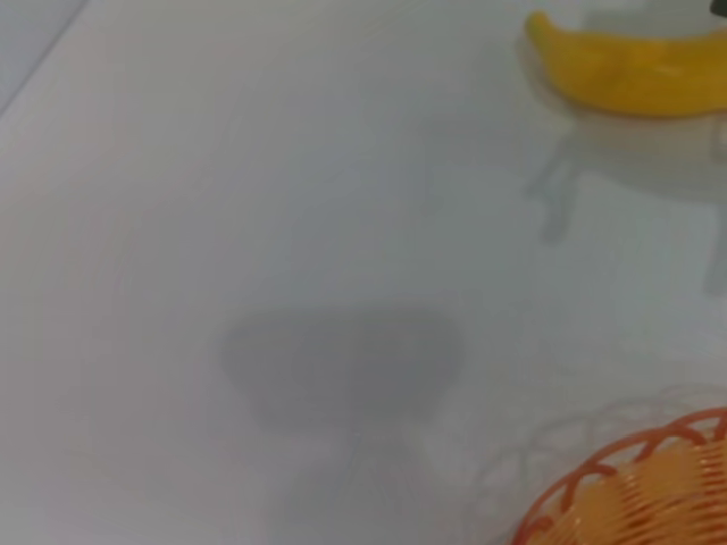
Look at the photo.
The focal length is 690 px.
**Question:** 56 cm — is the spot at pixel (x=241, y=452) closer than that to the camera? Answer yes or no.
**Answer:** yes

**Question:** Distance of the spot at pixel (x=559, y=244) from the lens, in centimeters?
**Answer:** 34.2 cm

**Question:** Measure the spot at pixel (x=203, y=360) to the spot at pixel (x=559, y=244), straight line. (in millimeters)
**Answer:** 182 mm

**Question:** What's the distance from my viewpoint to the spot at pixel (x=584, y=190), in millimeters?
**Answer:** 358 mm

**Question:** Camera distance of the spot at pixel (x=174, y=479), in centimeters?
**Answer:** 30.3 cm

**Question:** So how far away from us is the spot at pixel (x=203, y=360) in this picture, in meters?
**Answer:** 0.331 m

